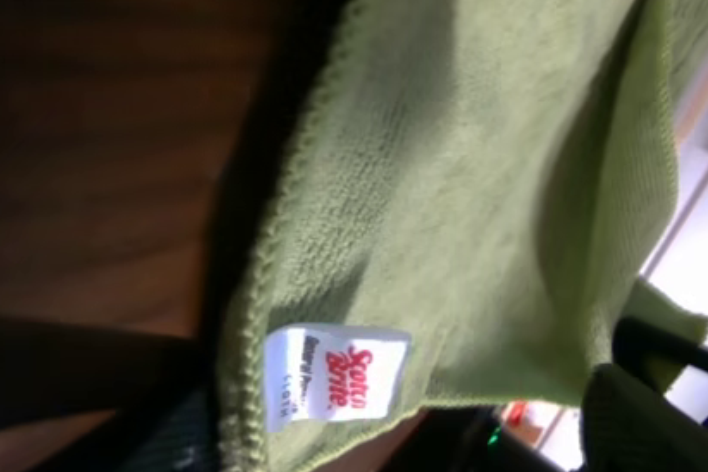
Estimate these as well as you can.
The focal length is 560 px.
[request] What side-to-side motion aligns the claw with the green cloth at pixel column 472, row 207? Report lengths in cm.
[reply] right: 2.2 centimeters
[request] please estimate depth for the green cloth at pixel column 472, row 207
Report lengths in cm.
[reply] 15.3 centimeters
